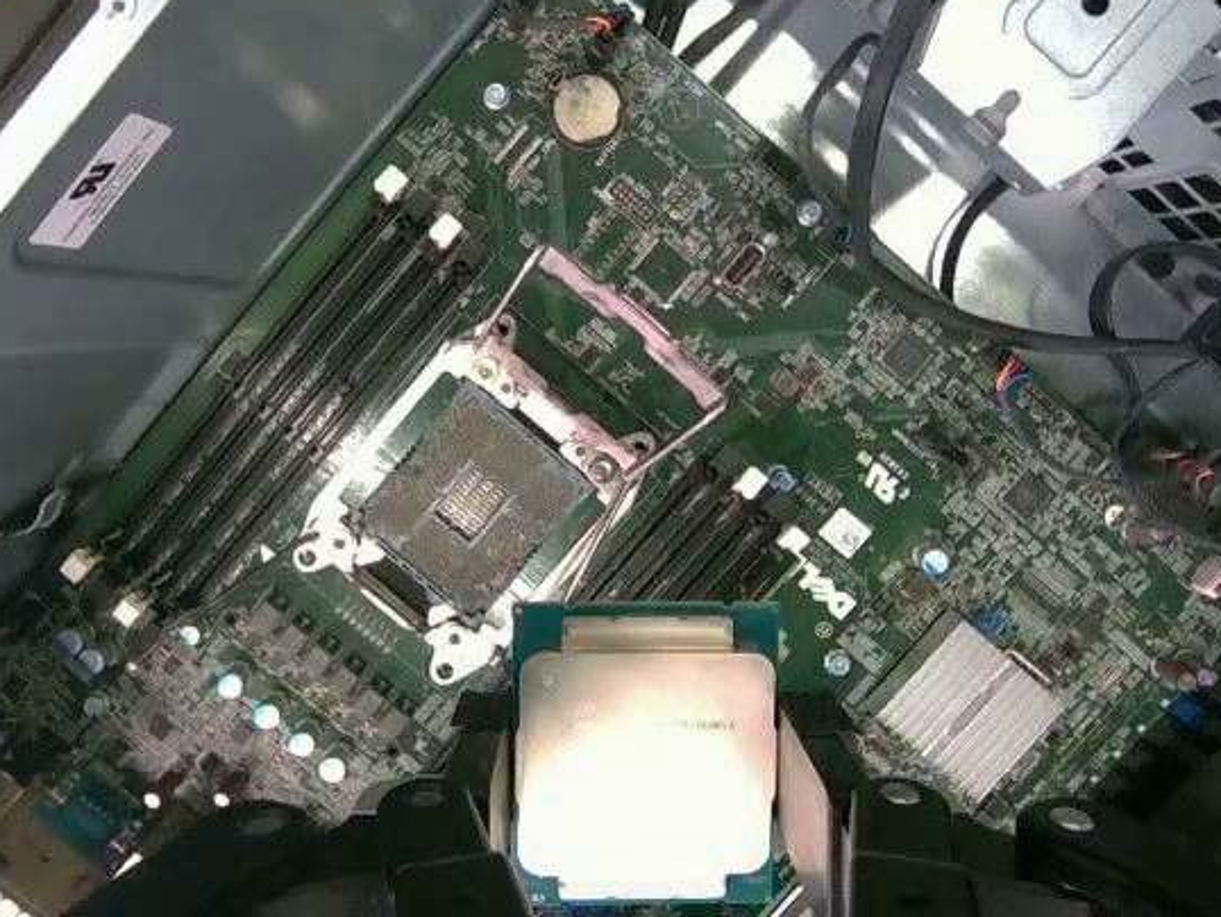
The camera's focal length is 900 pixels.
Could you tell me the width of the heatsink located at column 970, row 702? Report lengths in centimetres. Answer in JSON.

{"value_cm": 4.4}

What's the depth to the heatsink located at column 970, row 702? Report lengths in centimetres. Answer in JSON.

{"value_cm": 27.7}

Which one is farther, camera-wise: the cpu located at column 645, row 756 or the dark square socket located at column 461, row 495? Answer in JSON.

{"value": "dark square socket"}

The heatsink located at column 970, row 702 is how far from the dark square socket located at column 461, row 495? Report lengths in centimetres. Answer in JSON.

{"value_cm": 17.0}

